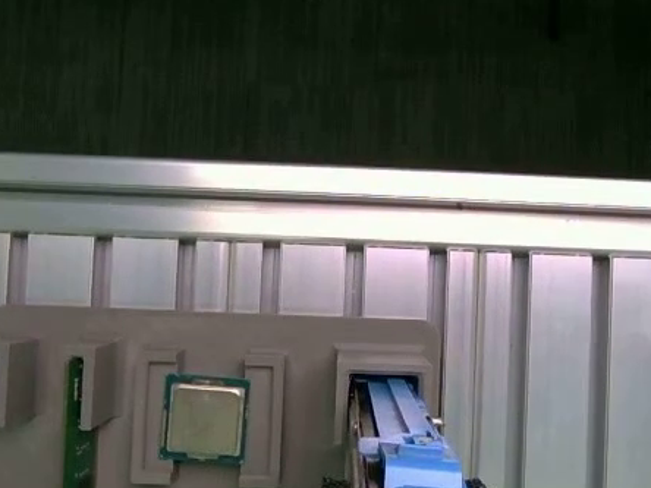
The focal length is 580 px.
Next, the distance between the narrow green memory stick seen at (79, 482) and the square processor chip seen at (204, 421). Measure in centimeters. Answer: about 5.8 cm
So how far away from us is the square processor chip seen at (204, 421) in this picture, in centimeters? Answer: about 25.2 cm
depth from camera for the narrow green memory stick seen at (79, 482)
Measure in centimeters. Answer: about 25.1 cm
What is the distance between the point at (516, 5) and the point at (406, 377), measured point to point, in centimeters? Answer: about 106.3 cm
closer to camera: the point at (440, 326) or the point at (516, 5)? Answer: the point at (440, 326)
